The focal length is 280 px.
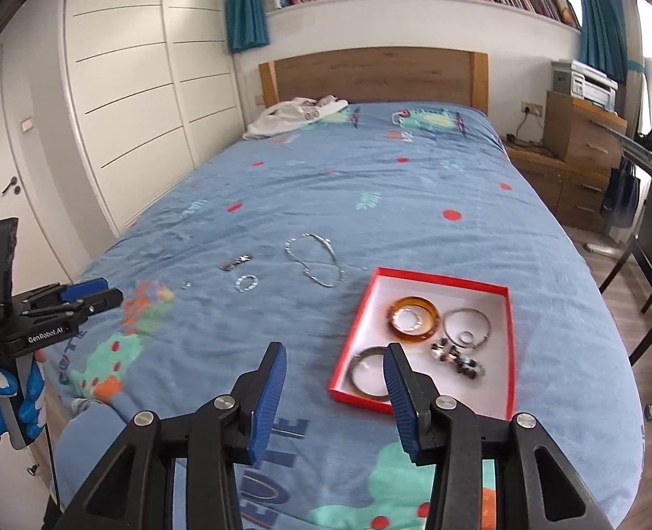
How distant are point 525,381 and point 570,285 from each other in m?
0.249

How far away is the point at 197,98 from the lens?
1.464m

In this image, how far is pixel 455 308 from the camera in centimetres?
37.1

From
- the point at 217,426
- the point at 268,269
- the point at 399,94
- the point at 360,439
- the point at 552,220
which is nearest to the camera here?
the point at 217,426

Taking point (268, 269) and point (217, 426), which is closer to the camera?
point (217, 426)

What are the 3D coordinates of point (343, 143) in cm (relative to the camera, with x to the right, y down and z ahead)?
(7.1, -50.6, 108.2)

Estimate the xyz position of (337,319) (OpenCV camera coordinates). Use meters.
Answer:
(0.016, 0.076, 0.385)

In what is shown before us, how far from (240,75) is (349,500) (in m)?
2.449

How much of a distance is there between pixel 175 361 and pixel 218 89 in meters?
2.009

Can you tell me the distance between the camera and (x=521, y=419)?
0.059 metres

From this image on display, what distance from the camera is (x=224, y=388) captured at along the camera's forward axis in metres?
0.325

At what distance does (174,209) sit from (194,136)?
3.327ft

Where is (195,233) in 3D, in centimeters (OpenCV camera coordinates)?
(-33.0, -8.3, 64.9)

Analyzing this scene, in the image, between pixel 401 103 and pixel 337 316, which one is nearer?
pixel 337 316

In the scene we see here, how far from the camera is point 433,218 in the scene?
22.35 inches

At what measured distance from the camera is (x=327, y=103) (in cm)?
141.5

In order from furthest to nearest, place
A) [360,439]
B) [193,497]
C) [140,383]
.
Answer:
[140,383] > [360,439] > [193,497]

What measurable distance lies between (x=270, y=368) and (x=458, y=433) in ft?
0.222

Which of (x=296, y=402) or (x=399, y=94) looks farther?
(x=399, y=94)

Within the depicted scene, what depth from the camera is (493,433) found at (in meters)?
0.061

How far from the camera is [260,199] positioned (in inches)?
28.92

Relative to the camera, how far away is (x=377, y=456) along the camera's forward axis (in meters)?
0.236

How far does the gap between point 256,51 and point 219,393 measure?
7.363ft
